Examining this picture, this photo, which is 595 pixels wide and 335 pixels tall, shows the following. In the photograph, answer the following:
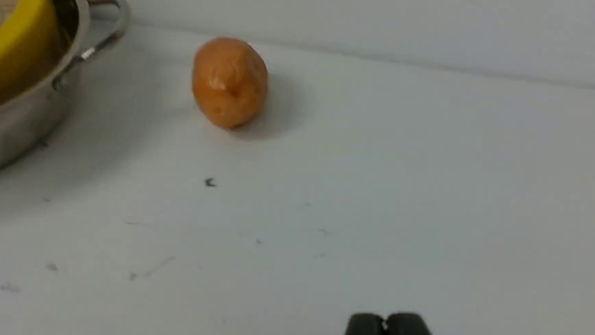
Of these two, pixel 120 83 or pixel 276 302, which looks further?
pixel 120 83

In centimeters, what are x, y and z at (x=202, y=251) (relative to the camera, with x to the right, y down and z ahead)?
(-6.7, 6.0, 44.8)

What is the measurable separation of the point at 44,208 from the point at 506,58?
42.5 centimetres

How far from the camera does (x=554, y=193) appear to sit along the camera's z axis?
48.8cm

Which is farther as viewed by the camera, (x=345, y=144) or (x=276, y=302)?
(x=345, y=144)

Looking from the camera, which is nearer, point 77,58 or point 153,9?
point 77,58

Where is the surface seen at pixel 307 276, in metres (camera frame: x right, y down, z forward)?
(0.007, 0.076, 0.431)

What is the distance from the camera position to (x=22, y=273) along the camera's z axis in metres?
0.438

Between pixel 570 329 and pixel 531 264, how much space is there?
0.185 ft

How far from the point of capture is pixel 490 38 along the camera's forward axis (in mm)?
581

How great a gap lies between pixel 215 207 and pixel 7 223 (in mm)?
145

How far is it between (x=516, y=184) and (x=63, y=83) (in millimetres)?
365

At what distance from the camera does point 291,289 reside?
0.423 metres

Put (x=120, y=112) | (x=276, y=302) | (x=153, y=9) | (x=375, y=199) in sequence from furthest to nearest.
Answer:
(x=153, y=9) > (x=120, y=112) > (x=375, y=199) > (x=276, y=302)

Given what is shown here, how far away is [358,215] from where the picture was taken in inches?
18.59

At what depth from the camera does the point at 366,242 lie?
0.452m

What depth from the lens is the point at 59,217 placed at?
47.5cm

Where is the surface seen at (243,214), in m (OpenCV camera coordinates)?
(-0.040, 0.036, 0.475)

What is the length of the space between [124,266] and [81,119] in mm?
173

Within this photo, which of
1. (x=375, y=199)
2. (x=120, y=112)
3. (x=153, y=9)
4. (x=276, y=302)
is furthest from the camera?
(x=153, y=9)

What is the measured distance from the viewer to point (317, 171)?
1.666 feet

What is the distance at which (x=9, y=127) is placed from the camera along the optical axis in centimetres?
47.4

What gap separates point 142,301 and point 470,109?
33.4 cm
